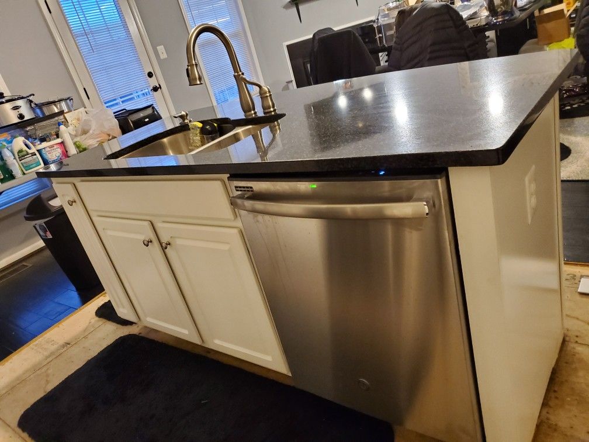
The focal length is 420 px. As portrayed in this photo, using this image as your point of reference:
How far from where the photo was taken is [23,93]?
3.67 metres

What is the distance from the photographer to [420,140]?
77 centimetres

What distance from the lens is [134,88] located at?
4523mm

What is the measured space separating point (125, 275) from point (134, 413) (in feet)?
1.80

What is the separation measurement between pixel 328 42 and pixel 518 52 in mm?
1791

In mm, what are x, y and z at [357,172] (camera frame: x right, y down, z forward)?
(126, -97, 848)

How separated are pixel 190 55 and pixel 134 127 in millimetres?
1728

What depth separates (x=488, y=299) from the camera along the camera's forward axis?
0.81 meters

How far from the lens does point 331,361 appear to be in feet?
3.83

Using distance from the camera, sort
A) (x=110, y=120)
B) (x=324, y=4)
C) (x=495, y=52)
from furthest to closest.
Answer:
1. (x=324, y=4)
2. (x=495, y=52)
3. (x=110, y=120)

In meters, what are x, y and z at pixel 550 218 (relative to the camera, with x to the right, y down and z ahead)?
(0.68, -0.01, 1.13)

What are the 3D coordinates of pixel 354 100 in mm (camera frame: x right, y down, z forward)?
(190, -380, 1338)

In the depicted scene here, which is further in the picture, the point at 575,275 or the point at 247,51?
the point at 247,51

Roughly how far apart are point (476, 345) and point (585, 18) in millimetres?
1857

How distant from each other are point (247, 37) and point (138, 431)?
17.1 feet

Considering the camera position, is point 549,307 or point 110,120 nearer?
point 549,307

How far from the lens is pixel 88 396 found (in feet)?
5.72

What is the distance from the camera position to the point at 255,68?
5.78 m

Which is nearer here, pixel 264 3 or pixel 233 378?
pixel 233 378

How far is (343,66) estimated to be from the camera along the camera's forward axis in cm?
294

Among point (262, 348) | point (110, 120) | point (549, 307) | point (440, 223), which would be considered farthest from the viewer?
point (110, 120)

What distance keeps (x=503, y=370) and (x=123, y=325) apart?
1.89 m

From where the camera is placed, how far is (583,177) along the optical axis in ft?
7.43
